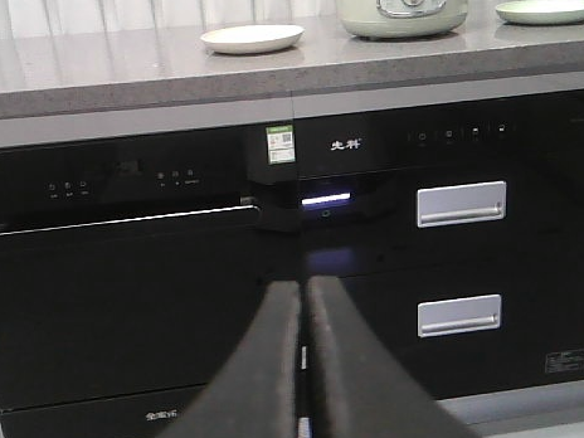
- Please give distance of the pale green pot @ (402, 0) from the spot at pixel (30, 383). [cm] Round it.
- 95 centimetres
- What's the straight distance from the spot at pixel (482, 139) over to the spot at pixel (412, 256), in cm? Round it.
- 25 centimetres
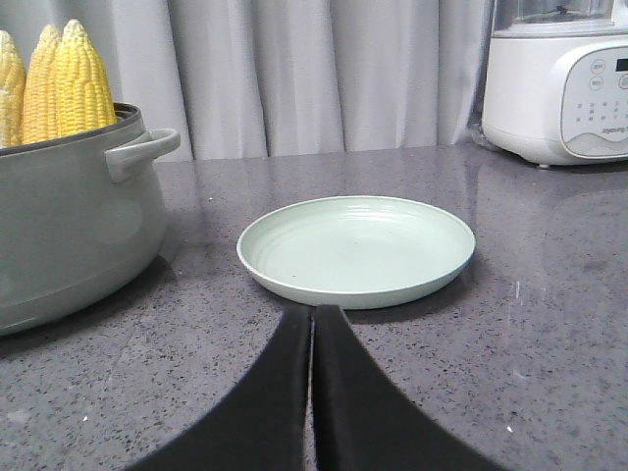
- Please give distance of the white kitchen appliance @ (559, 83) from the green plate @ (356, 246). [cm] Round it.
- 34 centimetres
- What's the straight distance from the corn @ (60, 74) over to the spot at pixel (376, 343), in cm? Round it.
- 34 centimetres
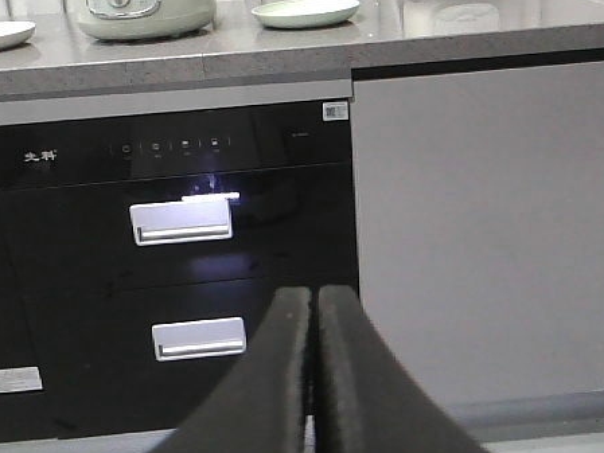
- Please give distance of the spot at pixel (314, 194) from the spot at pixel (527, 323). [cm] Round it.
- 47 centimetres
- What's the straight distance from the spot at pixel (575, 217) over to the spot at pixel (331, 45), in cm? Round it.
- 52 centimetres
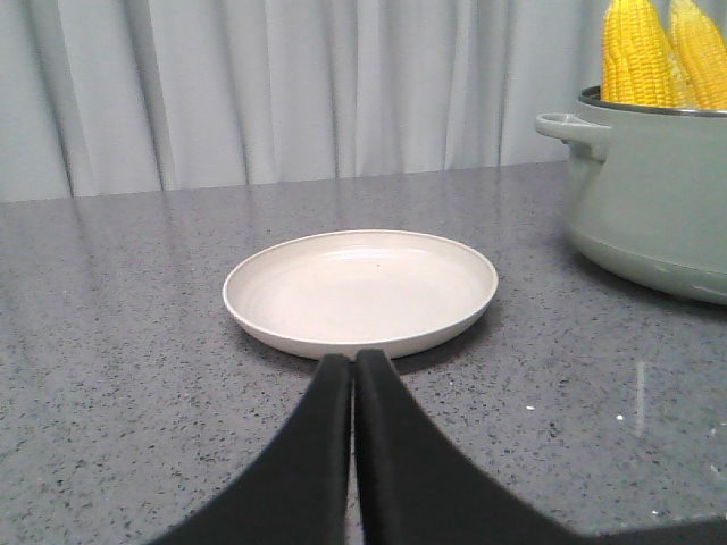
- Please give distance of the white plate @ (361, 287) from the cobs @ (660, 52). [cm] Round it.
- 28 centimetres
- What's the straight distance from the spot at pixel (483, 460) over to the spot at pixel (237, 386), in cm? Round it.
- 15 centimetres
